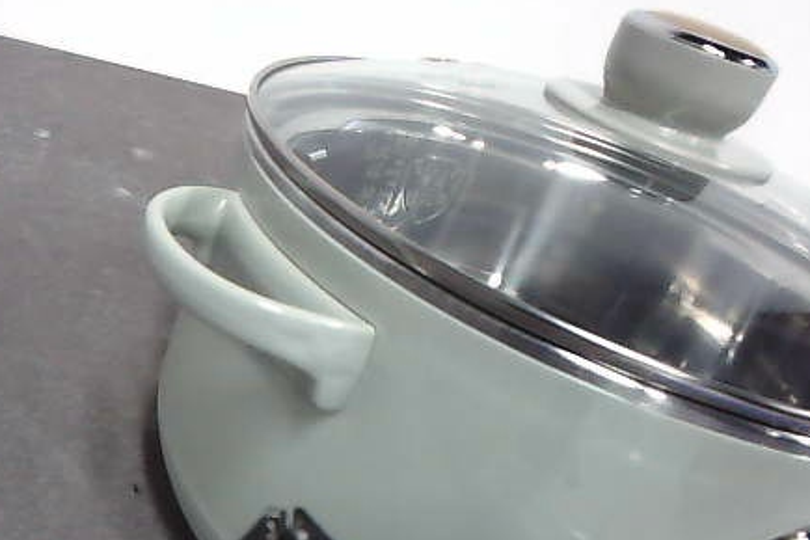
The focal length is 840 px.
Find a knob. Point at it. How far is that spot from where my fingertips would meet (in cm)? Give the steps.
Where the fingertips would meet: pixel (285, 536), depth ≈ 13.3 cm
Knob: pixel (678, 71), depth ≈ 23.3 cm
Ahead = object depth − fingertip depth = 23.3 − 13.3 = 10.0 cm
Right of the fingertips ≈ 10.7 cm
Down from the fingertips ≈ -10.7 cm
Distance = √(ahead² + right² + down²) = √(10.0² + 10.7² + (-10.7)²) = 18.1 cm
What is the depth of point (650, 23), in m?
0.24
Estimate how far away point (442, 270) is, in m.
0.18
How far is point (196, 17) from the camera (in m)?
0.72
